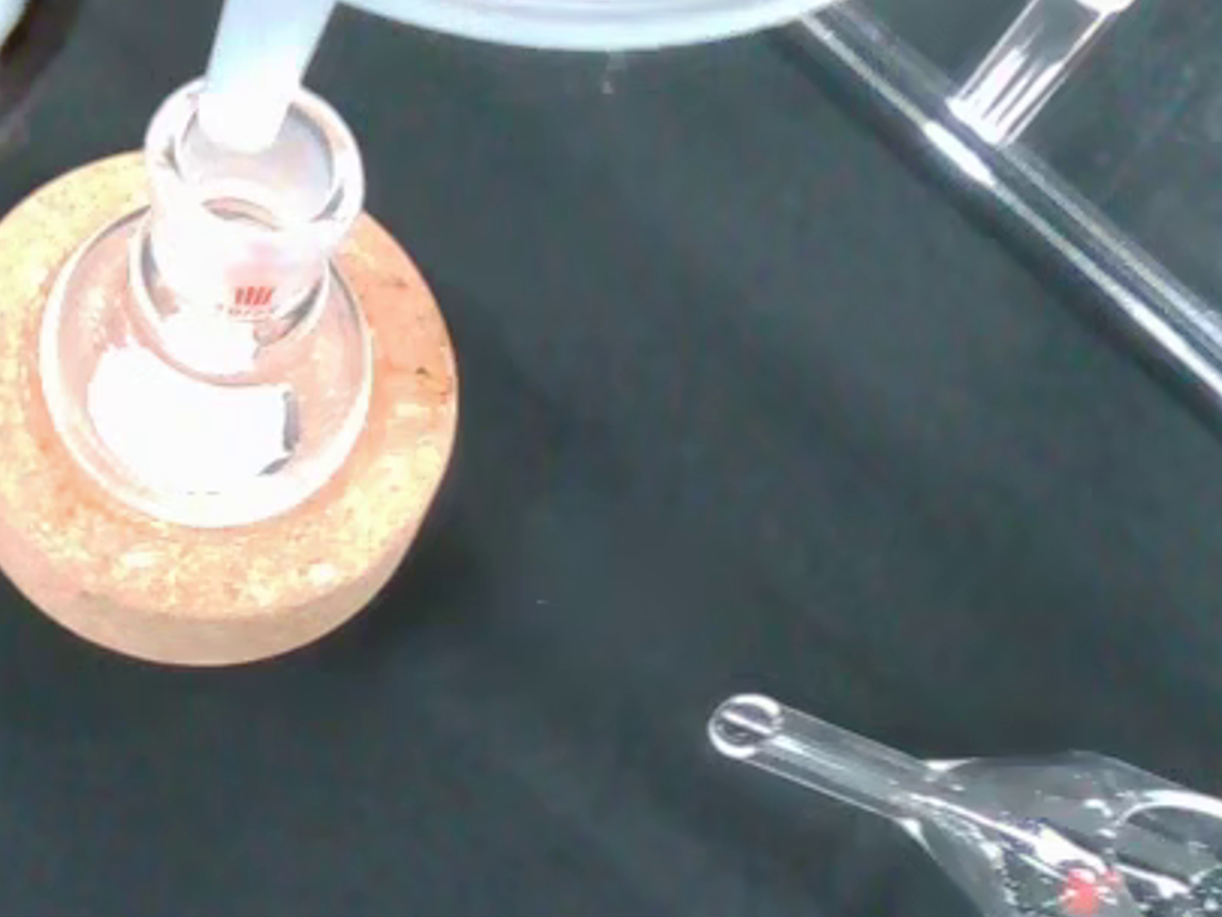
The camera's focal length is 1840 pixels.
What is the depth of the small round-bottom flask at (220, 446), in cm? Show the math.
Actual size ~ 8.2 cm
Endpoints: (83, 170), (316, 637)
Apparent size = sqrt((316 - 83)**2 + (637 - 170)**2) = 522 px
Depth = focal length * actual size / apparent size = 1840 * 8.2 / 522 = 28.9 cm
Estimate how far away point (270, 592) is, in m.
0.282
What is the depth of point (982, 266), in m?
0.359
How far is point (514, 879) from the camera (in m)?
0.307
